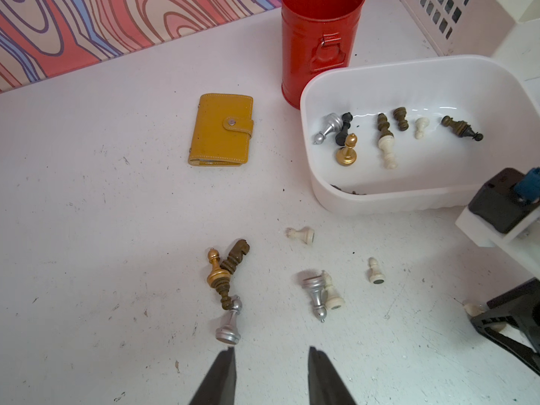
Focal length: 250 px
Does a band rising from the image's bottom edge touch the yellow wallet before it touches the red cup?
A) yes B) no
A)
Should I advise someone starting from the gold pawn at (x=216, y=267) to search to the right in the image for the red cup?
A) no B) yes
B)
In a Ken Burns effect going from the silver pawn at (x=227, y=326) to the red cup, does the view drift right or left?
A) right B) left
A)
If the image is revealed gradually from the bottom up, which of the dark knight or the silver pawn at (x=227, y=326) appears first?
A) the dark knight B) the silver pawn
B)
